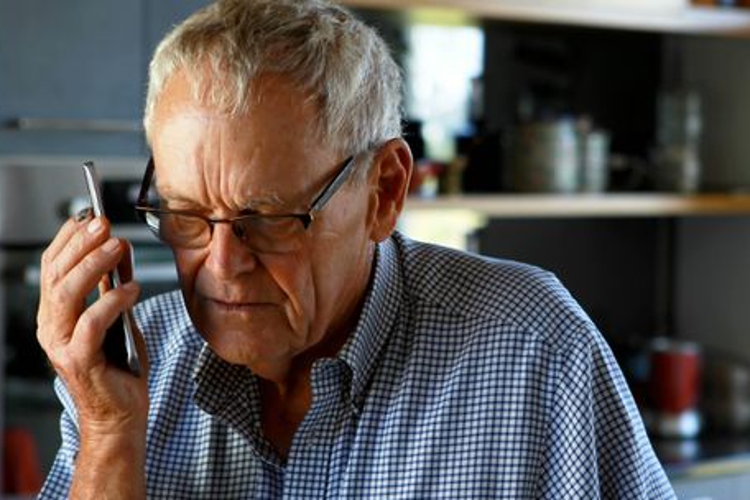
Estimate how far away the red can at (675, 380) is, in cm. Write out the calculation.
Edges: (674, 339), (674, 414)
Actual size ~ 18.4 cm
Apparent size = 414 - 339 = 75 px
Focal length ~ 1530 px
Depth = focal length * actual size / apparent size = 1530 * 18.4 / 75 = 375.4 cm
